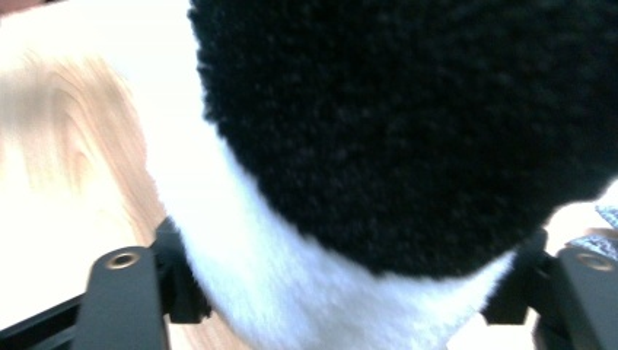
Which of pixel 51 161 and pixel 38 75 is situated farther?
pixel 38 75

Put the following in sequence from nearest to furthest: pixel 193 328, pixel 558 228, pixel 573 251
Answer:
pixel 573 251 → pixel 193 328 → pixel 558 228

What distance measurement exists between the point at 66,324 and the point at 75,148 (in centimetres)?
21.6

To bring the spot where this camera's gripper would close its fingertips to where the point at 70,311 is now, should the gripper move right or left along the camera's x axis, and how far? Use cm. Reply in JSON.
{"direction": "left", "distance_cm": 5.8}

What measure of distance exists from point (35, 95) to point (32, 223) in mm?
137

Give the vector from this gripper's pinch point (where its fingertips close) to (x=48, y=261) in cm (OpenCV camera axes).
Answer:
(-16.0, 4.2, 7.0)

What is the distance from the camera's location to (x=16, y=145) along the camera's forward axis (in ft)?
0.775

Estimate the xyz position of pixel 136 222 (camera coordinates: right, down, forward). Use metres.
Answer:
(-0.107, 0.029, 0.197)

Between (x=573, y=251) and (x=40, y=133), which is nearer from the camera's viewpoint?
(x=573, y=251)

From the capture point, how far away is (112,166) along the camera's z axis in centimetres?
22.3

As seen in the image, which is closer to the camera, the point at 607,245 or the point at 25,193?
the point at 607,245

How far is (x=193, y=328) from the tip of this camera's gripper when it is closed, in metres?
0.108

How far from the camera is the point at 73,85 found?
0.278 meters

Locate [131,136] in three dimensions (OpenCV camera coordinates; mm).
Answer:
(-134, -30, 241)

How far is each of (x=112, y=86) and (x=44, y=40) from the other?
0.406 ft

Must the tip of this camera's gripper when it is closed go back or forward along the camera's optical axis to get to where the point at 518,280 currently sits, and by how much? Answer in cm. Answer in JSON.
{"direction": "back", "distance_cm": 3.8}

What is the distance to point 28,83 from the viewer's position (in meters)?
0.279

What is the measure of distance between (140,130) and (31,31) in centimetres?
21.4

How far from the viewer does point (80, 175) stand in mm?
219

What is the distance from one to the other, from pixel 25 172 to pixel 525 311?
0.292 metres

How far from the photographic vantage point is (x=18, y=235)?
0.632ft

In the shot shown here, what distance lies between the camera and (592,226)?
0.629 ft

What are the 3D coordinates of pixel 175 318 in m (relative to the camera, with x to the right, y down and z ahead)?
(-0.032, 0.035, 0.076)

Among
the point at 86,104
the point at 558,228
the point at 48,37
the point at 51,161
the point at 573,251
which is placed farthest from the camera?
the point at 48,37

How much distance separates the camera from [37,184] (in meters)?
0.215

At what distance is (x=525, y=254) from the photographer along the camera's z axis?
7.2 centimetres

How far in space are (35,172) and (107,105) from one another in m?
0.074
